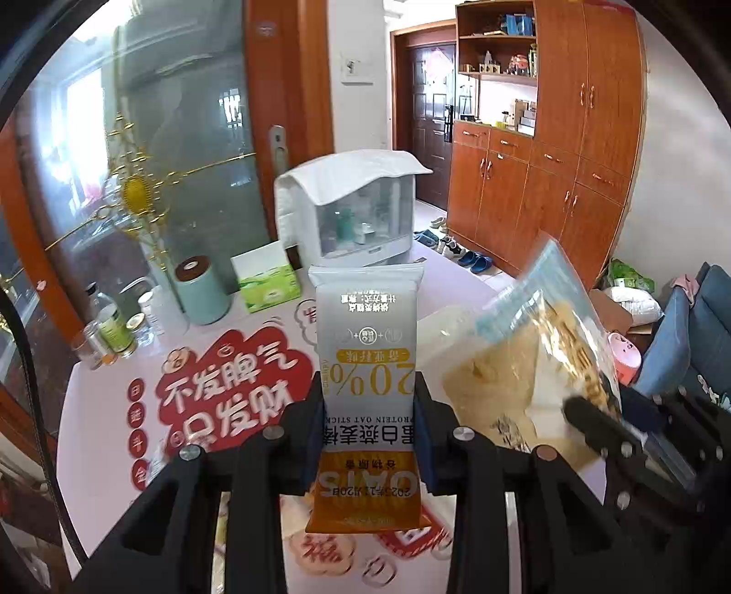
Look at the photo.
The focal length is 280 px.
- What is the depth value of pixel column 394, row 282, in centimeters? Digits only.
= 10.9
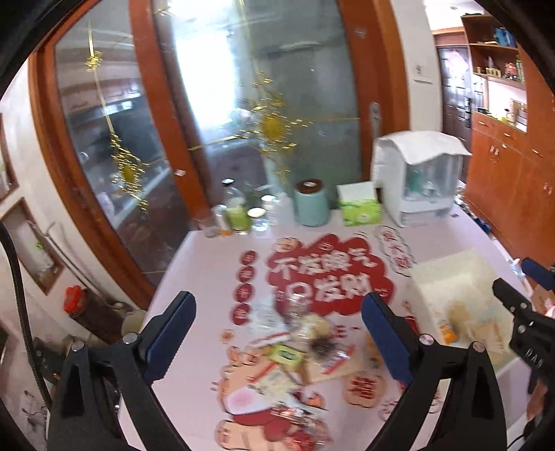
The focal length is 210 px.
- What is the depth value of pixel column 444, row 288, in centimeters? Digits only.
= 39.7
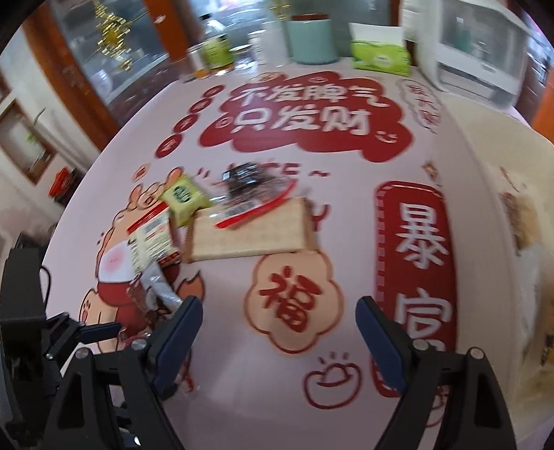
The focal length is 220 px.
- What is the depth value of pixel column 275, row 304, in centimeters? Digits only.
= 17.2
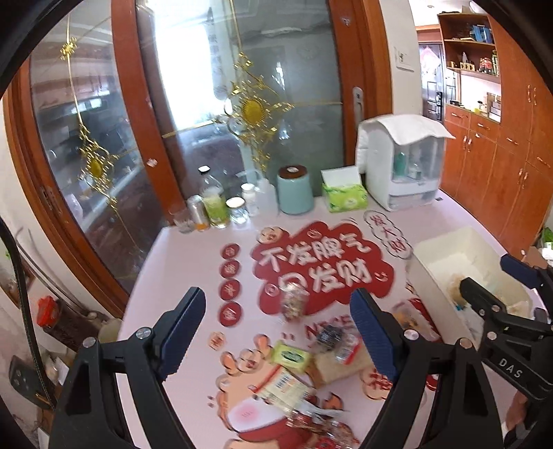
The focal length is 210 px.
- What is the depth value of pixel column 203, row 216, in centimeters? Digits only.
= 64.8
